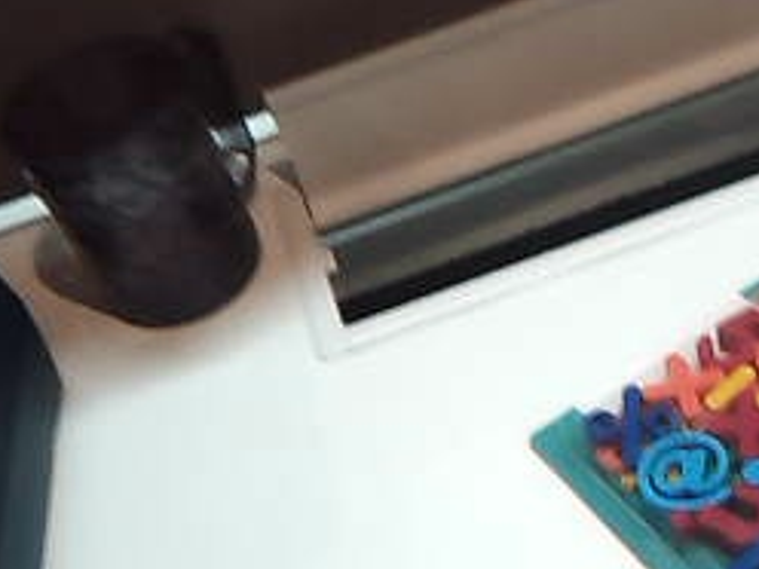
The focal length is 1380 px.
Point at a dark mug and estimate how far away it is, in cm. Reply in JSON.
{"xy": [133, 178], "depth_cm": 55.3}
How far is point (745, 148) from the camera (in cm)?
60.0
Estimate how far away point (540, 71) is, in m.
0.630
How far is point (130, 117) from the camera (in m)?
0.559
